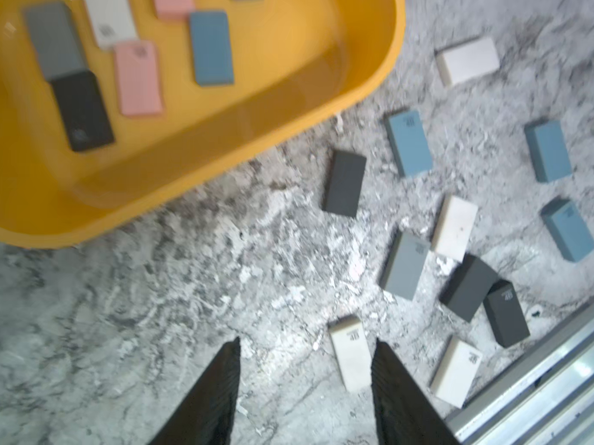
Q1. Suppose the left side of the image were blacked out. Would the white eraser at (467, 61) be hidden?
A1. No.

Q2. Spin the picture a full turn in its own plane. Which side of the slate-blue rectangular rubber eraser at (207, 22) is the white eraser at (467, 61) on then, left or right?
A2. Right.

